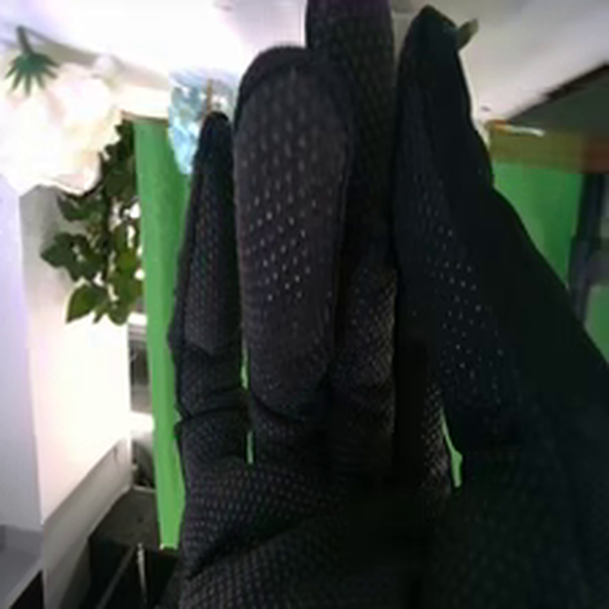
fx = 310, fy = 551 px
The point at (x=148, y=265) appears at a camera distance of 126.8 cm.
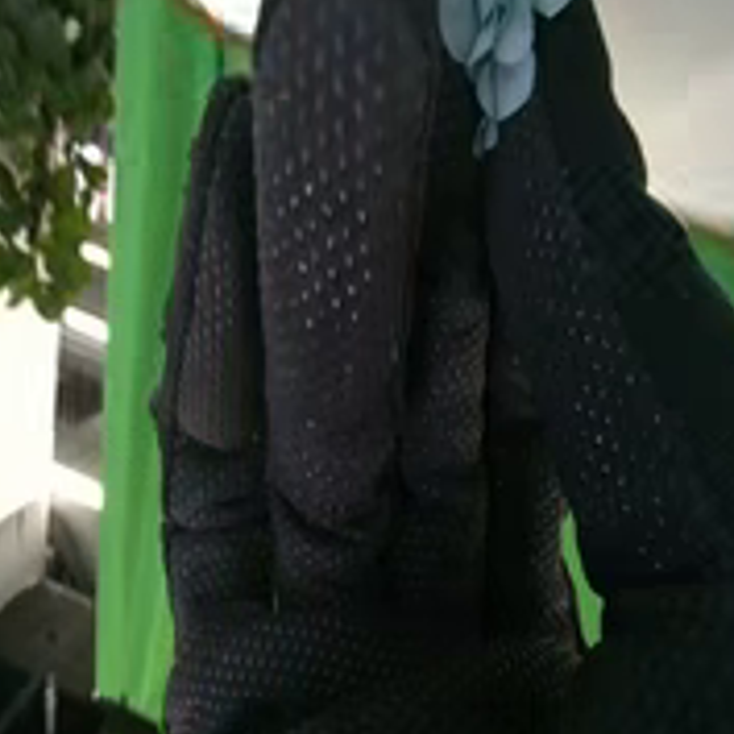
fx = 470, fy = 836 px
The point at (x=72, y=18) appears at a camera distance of 238.3 cm.
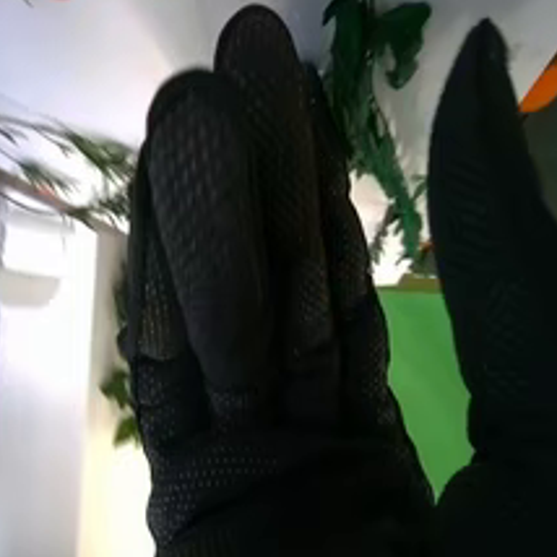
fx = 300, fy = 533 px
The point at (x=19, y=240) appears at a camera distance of 244.3 cm.
